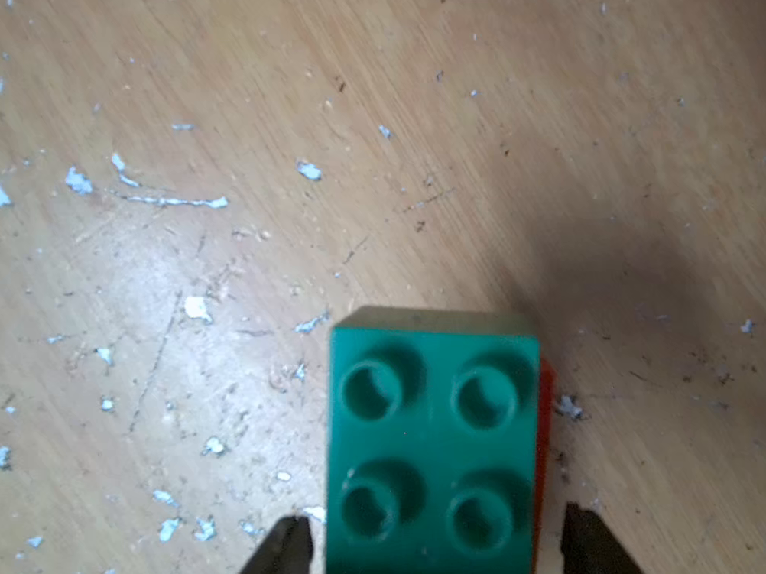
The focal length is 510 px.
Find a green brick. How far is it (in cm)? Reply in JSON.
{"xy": [432, 392], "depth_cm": 7.6}
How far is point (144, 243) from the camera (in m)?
0.156
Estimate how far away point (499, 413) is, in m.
0.075
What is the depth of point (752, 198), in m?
0.149
